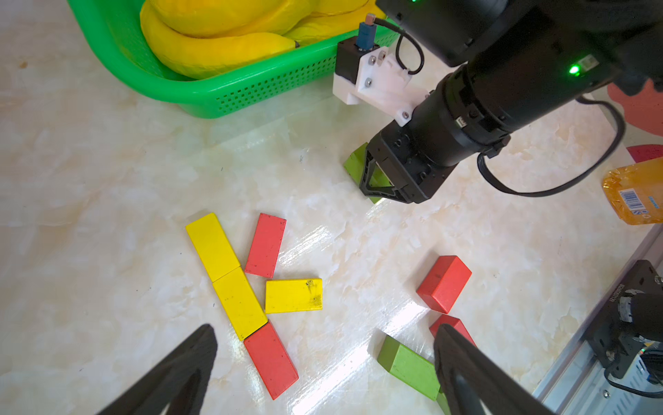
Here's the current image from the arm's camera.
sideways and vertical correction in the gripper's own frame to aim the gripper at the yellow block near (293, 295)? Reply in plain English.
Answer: Move the gripper 0.04 m to the left and 0.10 m down.
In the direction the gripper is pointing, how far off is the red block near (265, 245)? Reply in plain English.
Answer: Looks like 0.14 m.
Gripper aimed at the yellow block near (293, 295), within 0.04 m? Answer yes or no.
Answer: no
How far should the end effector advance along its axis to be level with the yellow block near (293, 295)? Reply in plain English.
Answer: Something like 0.11 m.
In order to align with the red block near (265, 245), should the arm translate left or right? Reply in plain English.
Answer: Confirmed: left.
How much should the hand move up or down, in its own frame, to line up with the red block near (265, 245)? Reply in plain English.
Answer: The gripper's vertical error to the red block near (265, 245), expressed in its own frame, is 0.06 m down.
